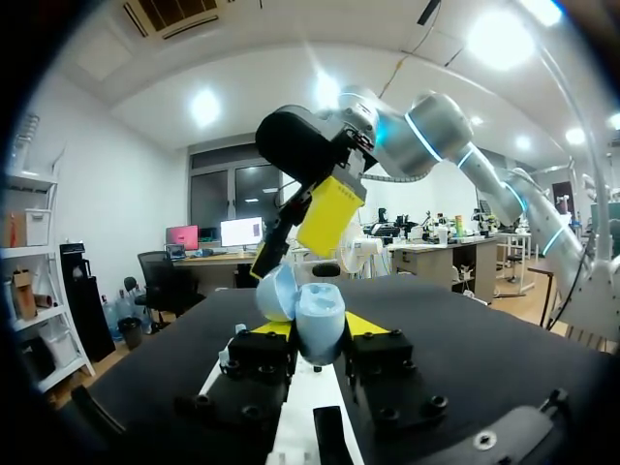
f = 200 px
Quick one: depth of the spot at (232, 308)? around 0.45 meters
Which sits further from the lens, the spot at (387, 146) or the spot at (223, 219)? the spot at (223, 219)
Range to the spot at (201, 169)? around 2.77 meters
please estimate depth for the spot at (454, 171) around 2.71 meters
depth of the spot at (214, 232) around 2.77 meters
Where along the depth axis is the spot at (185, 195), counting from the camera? around 2.70 meters
